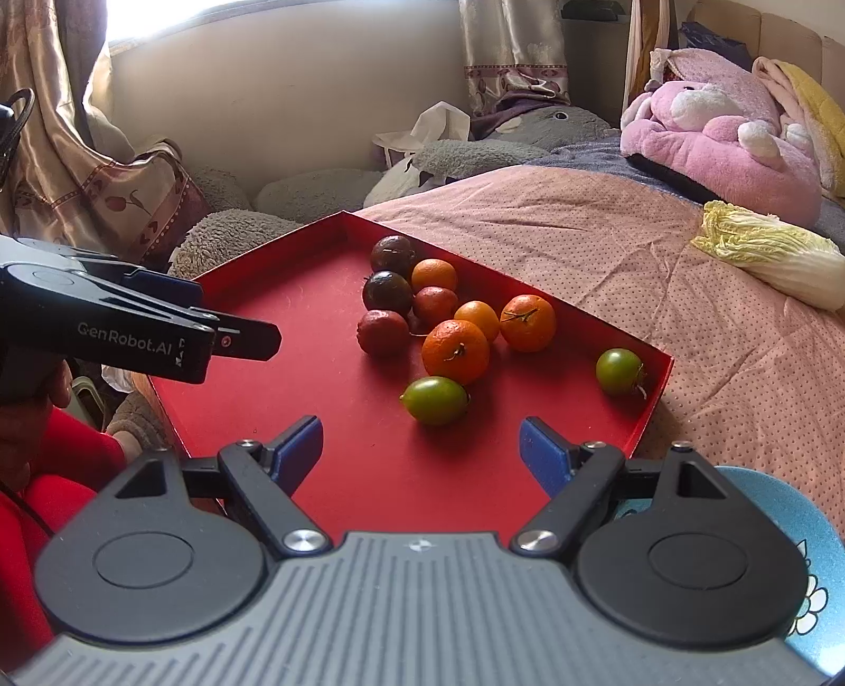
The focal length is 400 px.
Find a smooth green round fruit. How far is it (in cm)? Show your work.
Pixel: (435, 401)
Endpoints: (412, 415), (458, 383)
Span in the image = √((458 - 412)² + (415 - 383)²) = 56 px
True span ≈ 3.1 cm
Depth = focal length × true span / span in the image = 400 × 3.1 / 56 = 22.1 cm
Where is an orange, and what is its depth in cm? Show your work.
Pixel: (456, 349)
Endpoints: (424, 341), (488, 359)
Span in the image = √((488 - 424)² + (359 - 341)²) = 66 px
True span ≈ 4.0 cm
Depth = focal length × true span / span in the image = 400 × 4.0 / 66 = 24.2 cm
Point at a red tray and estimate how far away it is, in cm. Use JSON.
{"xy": [385, 473], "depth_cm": 20.5}
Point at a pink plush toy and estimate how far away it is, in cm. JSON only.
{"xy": [687, 127], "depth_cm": 45.1}
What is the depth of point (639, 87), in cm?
94.6
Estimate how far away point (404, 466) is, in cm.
20.8
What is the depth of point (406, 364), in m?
0.265
